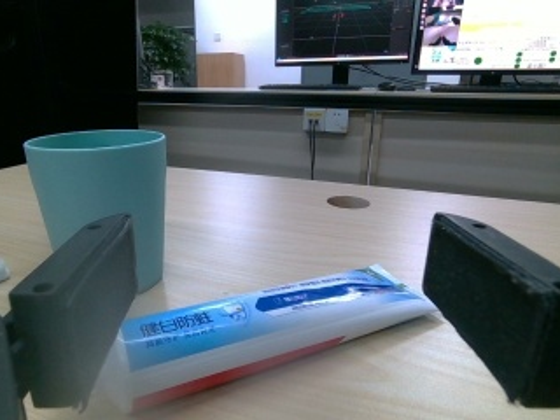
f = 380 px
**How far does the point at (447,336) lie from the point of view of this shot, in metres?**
0.220 metres from the camera.

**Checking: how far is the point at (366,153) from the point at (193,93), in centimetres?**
That's roughly 72.0 centimetres.

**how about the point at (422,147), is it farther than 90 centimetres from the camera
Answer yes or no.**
Yes.

